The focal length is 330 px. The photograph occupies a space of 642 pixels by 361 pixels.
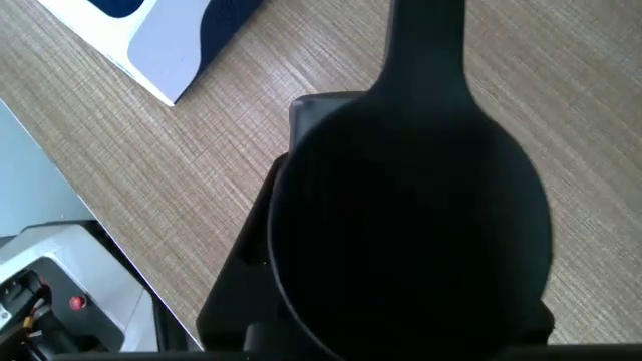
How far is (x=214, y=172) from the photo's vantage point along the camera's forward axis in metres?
0.18

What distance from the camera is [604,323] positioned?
15.7cm

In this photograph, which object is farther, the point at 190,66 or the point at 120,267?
the point at 120,267

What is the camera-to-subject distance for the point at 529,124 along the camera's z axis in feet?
0.56

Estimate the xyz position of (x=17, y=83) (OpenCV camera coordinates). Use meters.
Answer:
(-0.184, -0.058, 0.197)

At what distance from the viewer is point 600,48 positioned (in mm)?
171

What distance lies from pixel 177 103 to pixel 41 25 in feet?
0.34

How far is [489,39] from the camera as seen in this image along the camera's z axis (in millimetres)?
178

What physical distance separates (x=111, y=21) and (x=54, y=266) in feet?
2.61

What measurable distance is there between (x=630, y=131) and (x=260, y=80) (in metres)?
0.20

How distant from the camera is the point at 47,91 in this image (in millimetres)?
195

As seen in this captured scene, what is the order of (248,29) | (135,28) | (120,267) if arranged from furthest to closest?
1. (120,267)
2. (248,29)
3. (135,28)

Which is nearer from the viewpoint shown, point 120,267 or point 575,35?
point 575,35

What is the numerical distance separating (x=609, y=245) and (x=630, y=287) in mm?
21

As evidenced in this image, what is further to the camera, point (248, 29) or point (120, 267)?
point (120, 267)

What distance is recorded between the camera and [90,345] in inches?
26.60

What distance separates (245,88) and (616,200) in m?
0.20

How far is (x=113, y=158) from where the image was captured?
186 millimetres

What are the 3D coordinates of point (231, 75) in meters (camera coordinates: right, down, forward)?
(-0.051, -0.059, 0.188)

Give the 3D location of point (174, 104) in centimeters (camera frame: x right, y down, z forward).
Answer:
(-8.0, -4.1, 18.0)

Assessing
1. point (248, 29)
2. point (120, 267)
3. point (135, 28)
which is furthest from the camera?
point (120, 267)

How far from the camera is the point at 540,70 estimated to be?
174 millimetres

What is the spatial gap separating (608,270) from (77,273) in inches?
34.17
